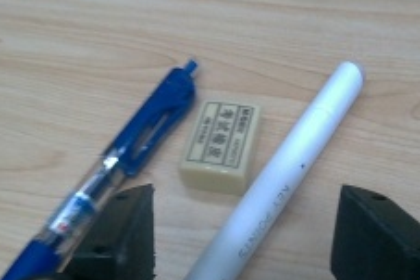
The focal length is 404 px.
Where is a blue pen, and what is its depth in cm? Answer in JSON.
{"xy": [119, 167], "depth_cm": 14.3}
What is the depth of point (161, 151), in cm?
15.4
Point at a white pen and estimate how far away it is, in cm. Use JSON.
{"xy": [267, 208], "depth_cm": 12.6}
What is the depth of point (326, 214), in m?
0.132
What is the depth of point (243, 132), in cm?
13.8
